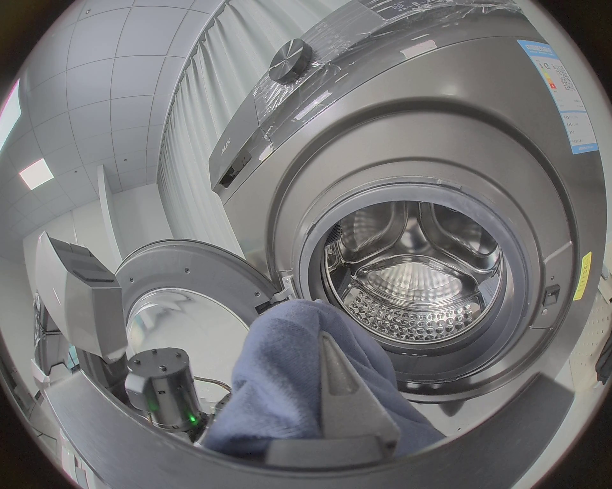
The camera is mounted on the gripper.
**Question:** What distance is point <355, 222> from the camera at? Round it.
**Answer:** It's roughly 50 cm from the lens.

**Question:** Need depth of point <376, 278> from the camera. Round it.
**Answer:** I'd say 52 cm.

**Question:** ok so point <184, 295> and point <180, 185>, which one is further away from the camera in this shot
**Answer:** Point <180, 185> sits farther back.

**Question:** camera to point <243, 194> distance pls
Round it.
**Answer:** The camera is 28 cm from point <243, 194>.

